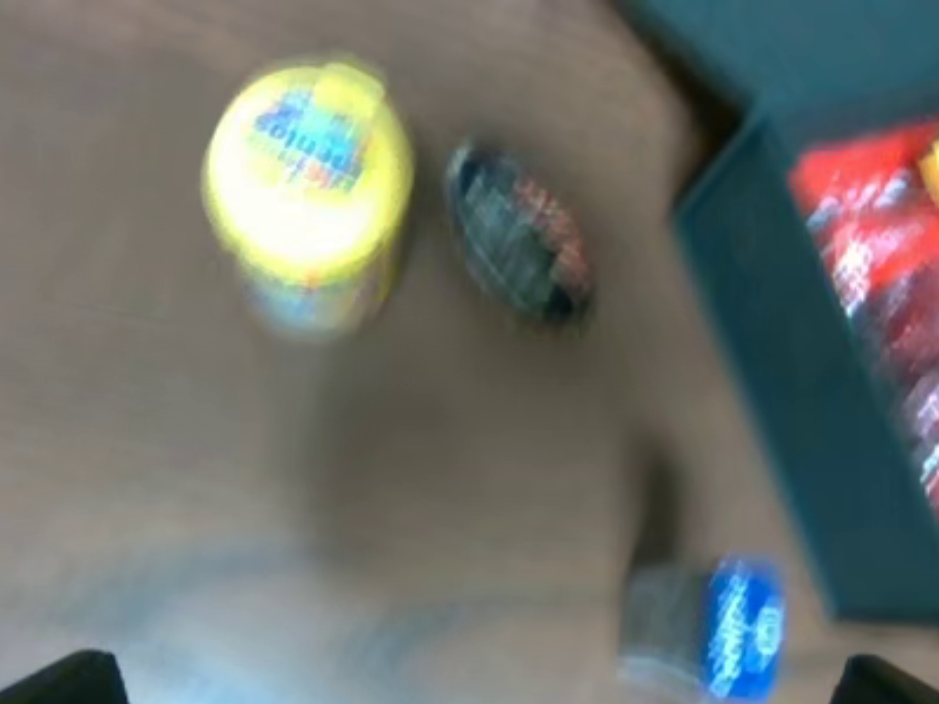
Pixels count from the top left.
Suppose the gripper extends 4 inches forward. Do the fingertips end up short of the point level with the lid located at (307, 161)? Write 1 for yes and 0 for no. 1
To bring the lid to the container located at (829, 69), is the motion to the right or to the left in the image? right
